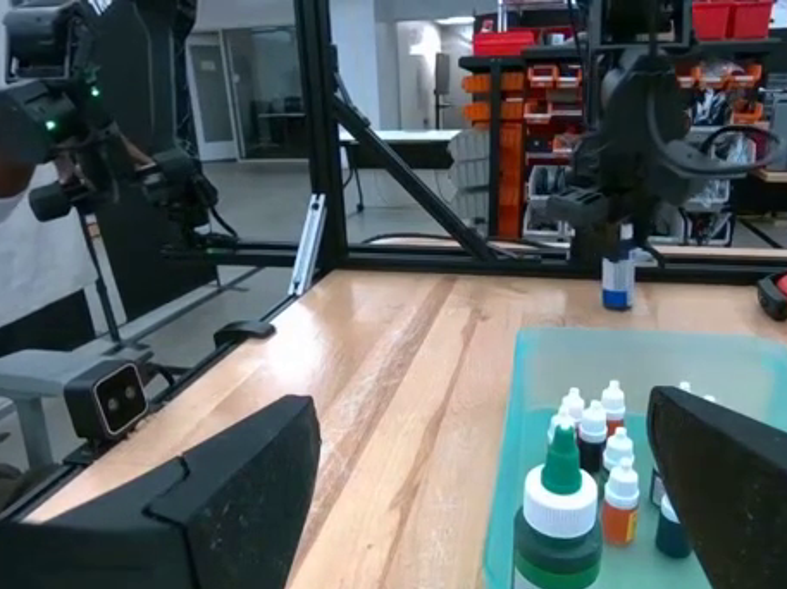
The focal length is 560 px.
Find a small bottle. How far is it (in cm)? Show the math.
Location: (624, 491)
Endpoints: (616, 545), (624, 459)
Span in the image = √((624 − 616)² + (545 − 459)²) = 86 px
Actual span ≈ 4.6 cm
Distance = focal length × actual span ÷ span in the image = 560 × 4.6 ÷ 86 = 30.0 cm
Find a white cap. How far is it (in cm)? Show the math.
Location: (558, 515)
Endpoints: (523, 498), (597, 507)
Span in the image = √((597 − 523)² + (507 − 498)²) = 75 px
Actual span ≈ 2.8 cm
Distance = focal length × actual span ÷ span in the image = 560 × 2.8 ÷ 75 = 20.9 cm
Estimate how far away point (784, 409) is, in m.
0.36
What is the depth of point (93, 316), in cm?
246.1
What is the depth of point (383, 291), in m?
0.71
